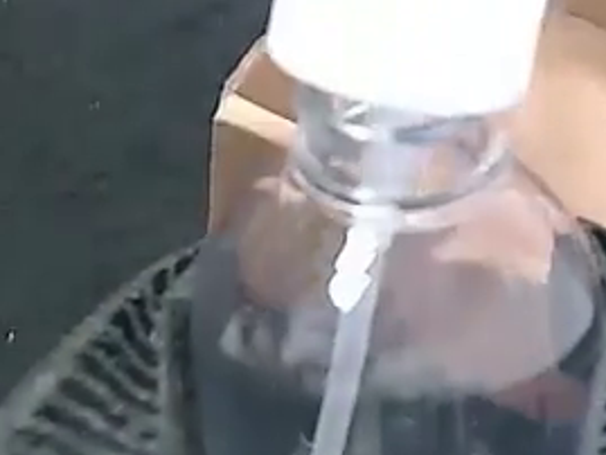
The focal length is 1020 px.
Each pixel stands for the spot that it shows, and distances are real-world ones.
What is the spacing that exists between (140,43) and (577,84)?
132 millimetres

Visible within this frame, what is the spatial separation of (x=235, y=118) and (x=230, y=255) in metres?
0.11

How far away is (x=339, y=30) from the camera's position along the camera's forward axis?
0.301 ft

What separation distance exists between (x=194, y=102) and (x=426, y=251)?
194 mm

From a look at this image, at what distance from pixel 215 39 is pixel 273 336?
0.21 m

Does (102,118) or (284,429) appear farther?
(102,118)

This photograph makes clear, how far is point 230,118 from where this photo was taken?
0.22m

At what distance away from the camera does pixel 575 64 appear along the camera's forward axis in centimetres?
31.2

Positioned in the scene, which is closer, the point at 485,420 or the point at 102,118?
the point at 485,420

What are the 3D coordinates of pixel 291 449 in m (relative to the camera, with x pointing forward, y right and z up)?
(0.109, -0.001, -0.023)

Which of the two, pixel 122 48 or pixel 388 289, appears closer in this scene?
pixel 388 289

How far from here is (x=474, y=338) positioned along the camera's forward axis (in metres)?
0.10

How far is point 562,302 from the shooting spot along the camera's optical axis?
0.352ft

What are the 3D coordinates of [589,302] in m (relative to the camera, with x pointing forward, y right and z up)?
(0.110, 0.031, -0.008)

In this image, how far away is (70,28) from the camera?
11.76 inches

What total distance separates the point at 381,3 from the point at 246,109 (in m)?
0.13

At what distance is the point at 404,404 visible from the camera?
104 mm

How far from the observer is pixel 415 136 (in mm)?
96

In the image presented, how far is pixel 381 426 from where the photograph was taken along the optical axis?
10.6 centimetres

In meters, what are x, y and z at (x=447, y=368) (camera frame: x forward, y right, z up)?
(0.103, 0.014, -0.014)
